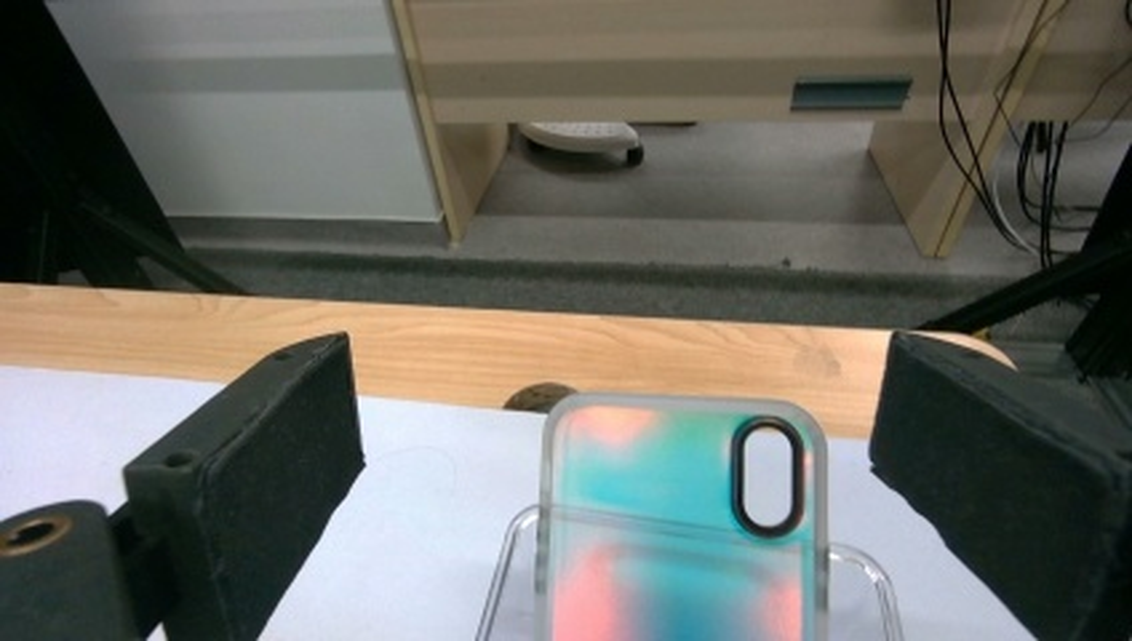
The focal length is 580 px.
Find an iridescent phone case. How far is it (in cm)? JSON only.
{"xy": [666, 567], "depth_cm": 15.4}
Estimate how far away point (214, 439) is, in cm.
6.3
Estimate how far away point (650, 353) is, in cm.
33.9
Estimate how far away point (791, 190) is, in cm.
163.7
